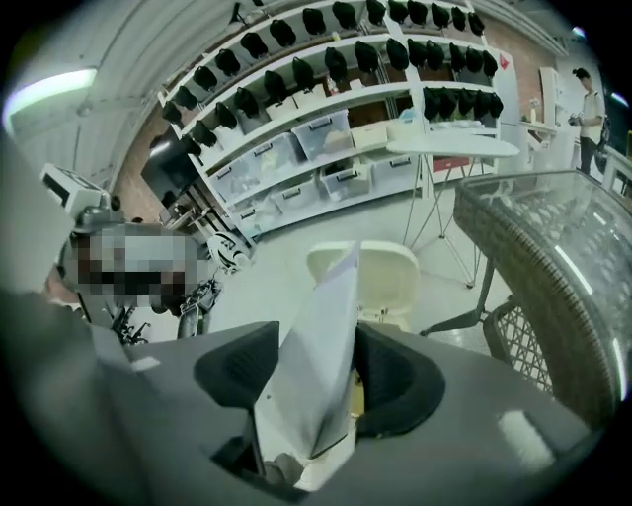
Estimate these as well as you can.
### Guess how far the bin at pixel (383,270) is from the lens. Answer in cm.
20.0

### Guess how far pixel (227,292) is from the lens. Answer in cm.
126.7

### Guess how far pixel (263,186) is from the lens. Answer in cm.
124.5

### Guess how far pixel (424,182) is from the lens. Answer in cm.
110.7

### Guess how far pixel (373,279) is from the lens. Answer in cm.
22.8

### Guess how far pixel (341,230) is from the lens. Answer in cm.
130.7

